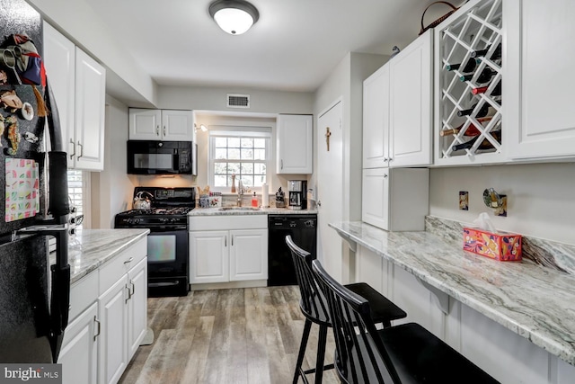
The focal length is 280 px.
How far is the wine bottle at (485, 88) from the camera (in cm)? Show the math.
Endpoints: (472, 94), (501, 84)
Physical span ≈ 14.0 cm
Span in the image = sqrt((501 - 472)^2 + (94 - 84)^2) = 31 px
Depth = focal length * physical span / span in the image = 280 * 14.0 / 31 = 126.5 cm
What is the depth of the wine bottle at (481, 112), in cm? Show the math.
Endpoints: (457, 114), (493, 108)
Physical span ≈ 17.7 cm
Span in the image = sqrt((493 - 457)^2 + (114 - 108)^2) = 36 px
Depth = focal length * physical span / span in the image = 280 * 17.7 / 36 = 137.7 cm
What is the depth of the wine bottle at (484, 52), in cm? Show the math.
Endpoints: (471, 55), (501, 50)
Physical span ≈ 13.8 cm
Span in the image = sqrt((501 - 471)^2 + (55 - 50)^2) = 30 px
Depth = focal length * physical span / span in the image = 280 * 13.8 / 30 = 128.8 cm
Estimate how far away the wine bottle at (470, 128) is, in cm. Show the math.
Endpoints: (440, 135), (492, 117)
Physical span ≈ 27.6 cm
Span in the image = sqrt((492 - 440)^2 + (135 - 117)^2) = 55 px
Depth = focal length * physical span / span in the image = 280 * 27.6 / 55 = 140.5 cm
